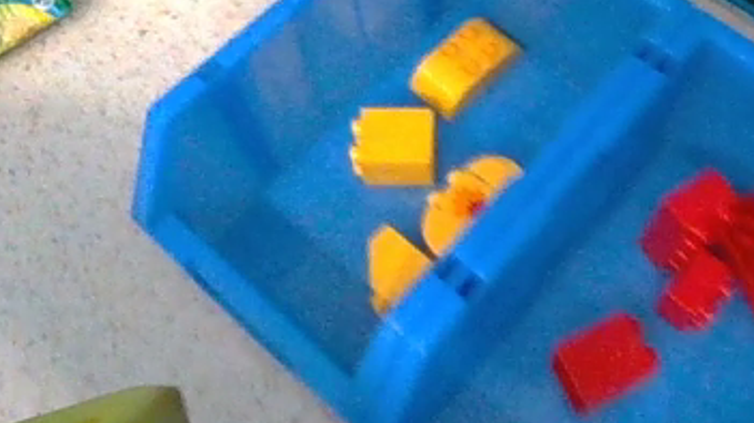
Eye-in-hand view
**On screen, must the studded yellow lego @ (392,138) move down or up to reach the plain yellow lego @ (473,54)?**
up

**Compared with the studded yellow lego @ (392,138), is the yellow brick @ (396,263) down or up in the picture?**
down

**Would the robot find the studded yellow lego @ (392,138) too wide for its fingers, which open to 2 cm? True or false?**
true

